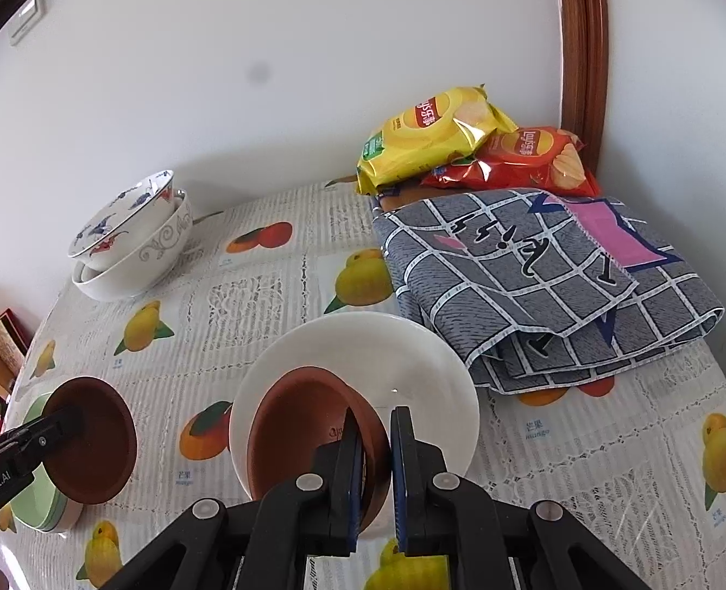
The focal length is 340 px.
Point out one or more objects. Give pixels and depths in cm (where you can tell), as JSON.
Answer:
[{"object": "white bowl", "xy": [419, 363], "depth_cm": 17.9}, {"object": "green plates", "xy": [39, 510]}, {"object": "folded checked cloth", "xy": [534, 271], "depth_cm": 23.5}]

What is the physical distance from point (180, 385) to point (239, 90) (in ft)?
1.263

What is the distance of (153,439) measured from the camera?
21.7cm

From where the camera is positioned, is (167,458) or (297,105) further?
(297,105)

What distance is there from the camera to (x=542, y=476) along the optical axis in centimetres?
15.6

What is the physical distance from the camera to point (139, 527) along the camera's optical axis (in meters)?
0.164

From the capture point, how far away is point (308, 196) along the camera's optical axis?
440 millimetres

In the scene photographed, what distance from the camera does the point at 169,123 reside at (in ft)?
1.267

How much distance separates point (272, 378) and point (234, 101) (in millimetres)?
405

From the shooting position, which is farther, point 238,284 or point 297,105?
point 297,105

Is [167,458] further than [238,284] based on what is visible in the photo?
No

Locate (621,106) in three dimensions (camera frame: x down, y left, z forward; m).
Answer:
(-0.298, -0.375, 0.328)

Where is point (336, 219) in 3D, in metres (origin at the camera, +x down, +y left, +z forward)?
(-0.089, 0.031, 0.386)

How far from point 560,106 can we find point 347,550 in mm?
627

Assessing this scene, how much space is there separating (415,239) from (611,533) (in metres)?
0.240

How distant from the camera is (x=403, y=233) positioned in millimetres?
252

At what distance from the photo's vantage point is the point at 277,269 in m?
0.334

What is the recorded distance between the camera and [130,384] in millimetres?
263
